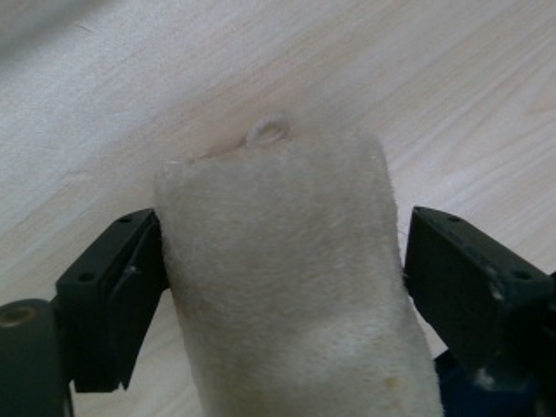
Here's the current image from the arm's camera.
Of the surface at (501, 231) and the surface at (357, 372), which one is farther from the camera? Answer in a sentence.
Given the surface at (357, 372) and the surface at (501, 231), the farther one from the lens is the surface at (501, 231).

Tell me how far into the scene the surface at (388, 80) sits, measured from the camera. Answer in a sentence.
From where the picture was taken, the surface at (388, 80) is about 5.1 inches away.

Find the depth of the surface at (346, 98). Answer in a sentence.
Relative to the camera, the surface at (346, 98) sits at a depth of 5.0 inches.

